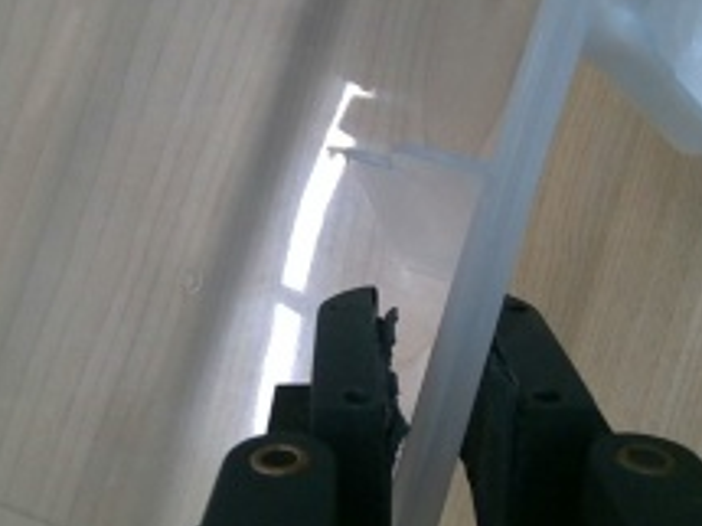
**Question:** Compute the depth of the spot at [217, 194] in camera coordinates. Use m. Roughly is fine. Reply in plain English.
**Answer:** Along the camera's viewing axis, the spot at [217, 194] is 0.19 metres out.

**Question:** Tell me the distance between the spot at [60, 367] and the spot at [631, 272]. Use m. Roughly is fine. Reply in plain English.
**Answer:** The spot at [631, 272] lies at a distance from the spot at [60, 367] of about 0.15 metres.

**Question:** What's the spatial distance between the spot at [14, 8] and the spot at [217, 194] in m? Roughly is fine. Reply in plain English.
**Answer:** In the real scene, the spot at [14, 8] and the spot at [217, 194] are separated by 0.08 metres, point to point.

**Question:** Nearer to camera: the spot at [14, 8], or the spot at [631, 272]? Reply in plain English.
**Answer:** The nearer to the camera, of the spot at [14, 8] and the spot at [631, 272], is the spot at [631, 272].

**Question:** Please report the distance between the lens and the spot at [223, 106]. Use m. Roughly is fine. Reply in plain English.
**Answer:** The image puts the spot at [223, 106] at a depth of 0.19 metres.

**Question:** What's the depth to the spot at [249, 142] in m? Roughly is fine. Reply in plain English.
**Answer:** In this image, the depth of the spot at [249, 142] is roughly 0.19 metres.

